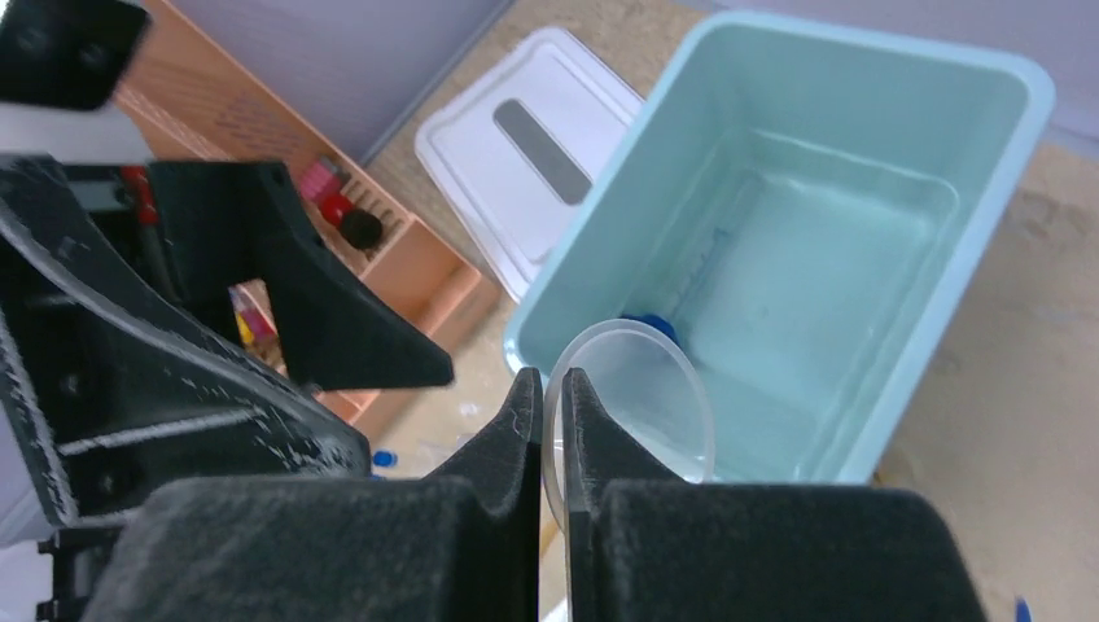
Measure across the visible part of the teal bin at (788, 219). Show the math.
Real size ~ 21.2 cm
Edge pixels: (623, 140), (952, 311)
Apparent size = sqrt((952 - 623)**2 + (311 - 140)**2) = 371 px
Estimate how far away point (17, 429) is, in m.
0.145
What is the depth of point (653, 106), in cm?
37.3
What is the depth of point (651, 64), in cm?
57.2
